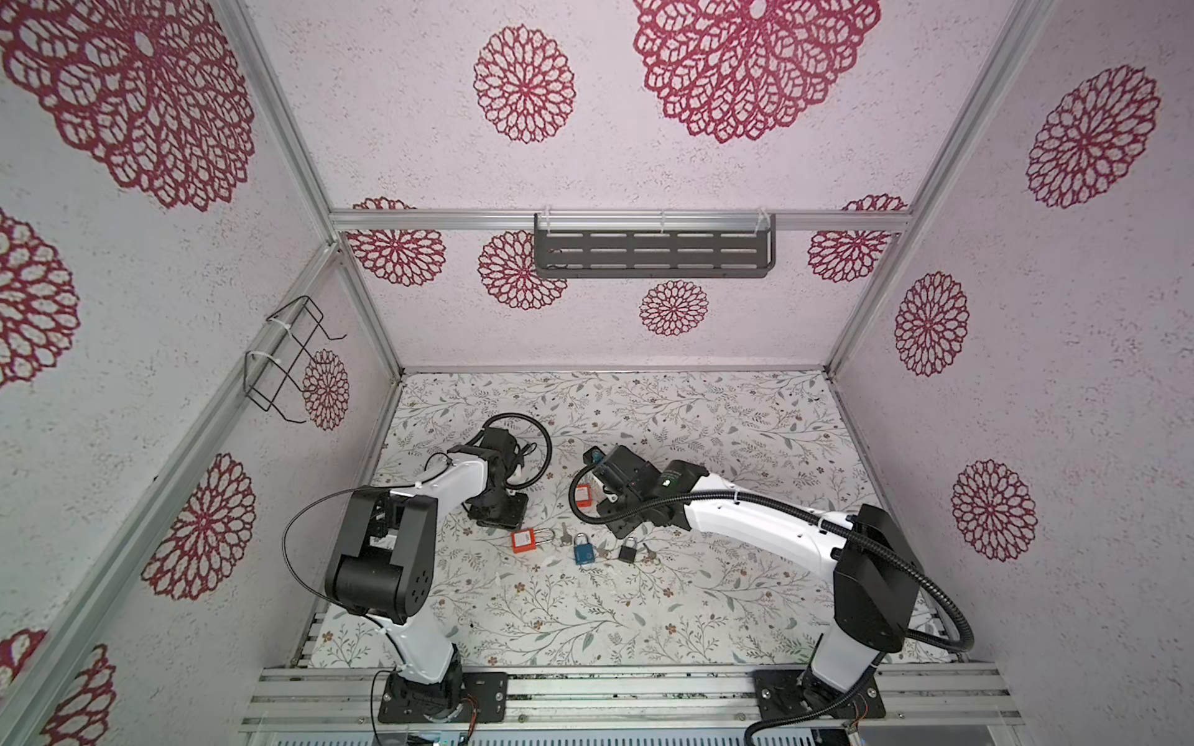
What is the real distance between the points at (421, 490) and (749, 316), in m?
0.927
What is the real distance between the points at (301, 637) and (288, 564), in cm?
53.4
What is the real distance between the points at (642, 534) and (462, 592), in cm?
36.6
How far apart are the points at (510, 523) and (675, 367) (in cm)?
66.0
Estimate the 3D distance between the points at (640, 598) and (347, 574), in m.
0.542
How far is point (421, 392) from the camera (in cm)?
118.7
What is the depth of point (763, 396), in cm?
118.5
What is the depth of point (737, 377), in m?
1.226
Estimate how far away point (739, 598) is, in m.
0.863
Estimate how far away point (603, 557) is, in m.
0.913
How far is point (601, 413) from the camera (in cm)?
114.7
